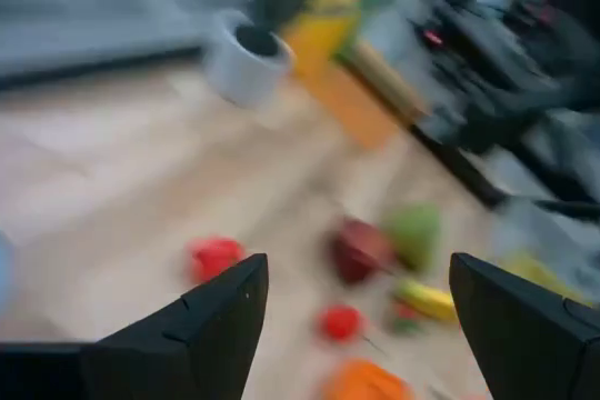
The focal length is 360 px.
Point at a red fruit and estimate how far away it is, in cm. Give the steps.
Position in the image: (341, 321)
Edge pixels: (320, 323), (361, 323)
Size in pixels = 361 - 320 = 41 px
Real size ≈ 4.1 cm
Depth = focal length × real size / size in pixels = 360 × 4.1 / 41 = 36.0 cm
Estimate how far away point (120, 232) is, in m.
0.307
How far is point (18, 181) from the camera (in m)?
0.284
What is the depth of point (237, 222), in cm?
37.9
